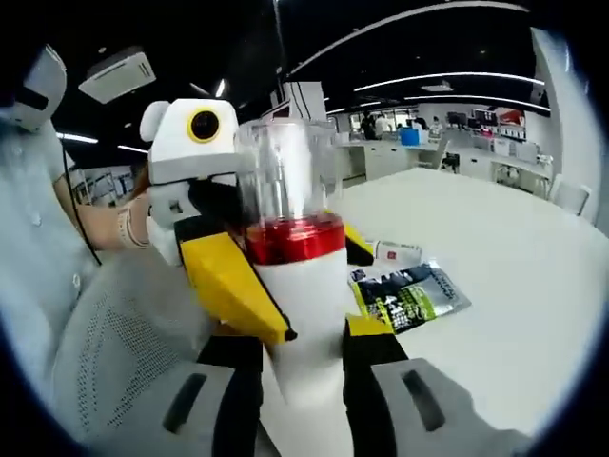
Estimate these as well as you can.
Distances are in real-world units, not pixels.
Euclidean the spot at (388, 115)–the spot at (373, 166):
313.5 centimeters
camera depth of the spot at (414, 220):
44.8 centimeters
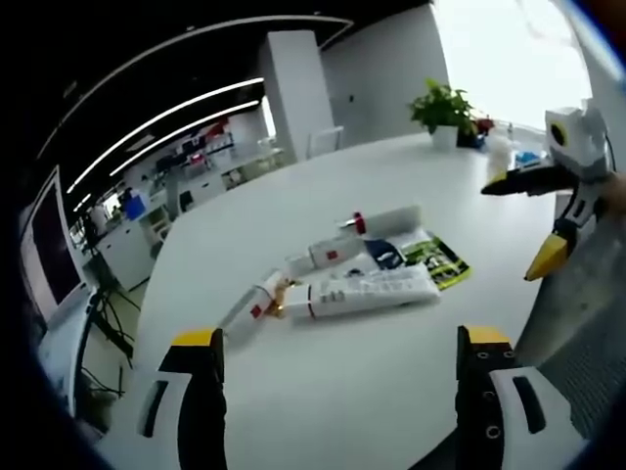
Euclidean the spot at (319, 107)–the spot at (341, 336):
294.8 centimeters
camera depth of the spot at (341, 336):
21.3 centimeters
